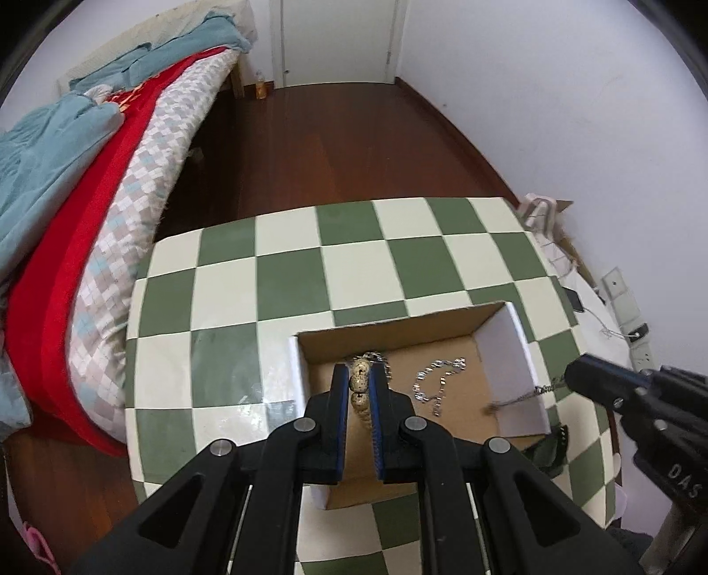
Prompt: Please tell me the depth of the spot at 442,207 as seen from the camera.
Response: ~0.352 m.

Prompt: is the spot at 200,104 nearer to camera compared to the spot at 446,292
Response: No.

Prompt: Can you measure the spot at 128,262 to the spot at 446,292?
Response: ~0.437 m.

